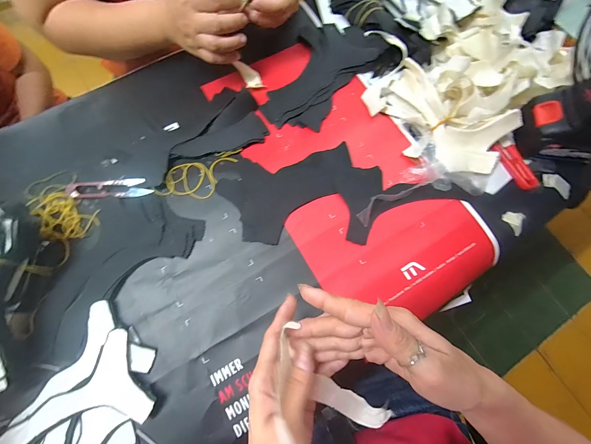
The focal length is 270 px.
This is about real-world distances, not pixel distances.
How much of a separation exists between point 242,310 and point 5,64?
0.80 meters

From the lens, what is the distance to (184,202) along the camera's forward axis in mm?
352

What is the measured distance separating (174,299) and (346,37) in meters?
0.47

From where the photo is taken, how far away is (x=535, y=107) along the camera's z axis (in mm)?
356

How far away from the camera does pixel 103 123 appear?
37.5 centimetres

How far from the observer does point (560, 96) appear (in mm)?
342

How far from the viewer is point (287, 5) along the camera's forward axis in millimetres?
342

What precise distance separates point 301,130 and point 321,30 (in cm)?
18.6

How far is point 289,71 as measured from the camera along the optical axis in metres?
0.42

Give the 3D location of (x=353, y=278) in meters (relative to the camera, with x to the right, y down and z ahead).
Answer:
(0.073, 0.071, 0.334)

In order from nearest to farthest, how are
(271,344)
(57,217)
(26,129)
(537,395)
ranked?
1. (271,344)
2. (57,217)
3. (26,129)
4. (537,395)

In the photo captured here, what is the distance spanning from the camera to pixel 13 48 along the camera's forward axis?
604mm

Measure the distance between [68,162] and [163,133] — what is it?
132 millimetres

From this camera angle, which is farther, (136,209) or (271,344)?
(136,209)

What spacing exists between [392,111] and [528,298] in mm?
1125

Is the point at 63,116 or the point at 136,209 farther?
the point at 63,116

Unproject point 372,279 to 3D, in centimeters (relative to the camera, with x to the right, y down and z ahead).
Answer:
(9.6, 7.2, 33.3)

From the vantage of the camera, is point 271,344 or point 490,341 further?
point 490,341

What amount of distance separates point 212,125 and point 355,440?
17.98 inches

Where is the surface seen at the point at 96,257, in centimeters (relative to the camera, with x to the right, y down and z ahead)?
(-24.4, 4.3, 32.8)

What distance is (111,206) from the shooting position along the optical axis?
345 mm

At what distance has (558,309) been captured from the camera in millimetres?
1066

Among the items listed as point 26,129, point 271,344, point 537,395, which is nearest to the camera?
point 271,344
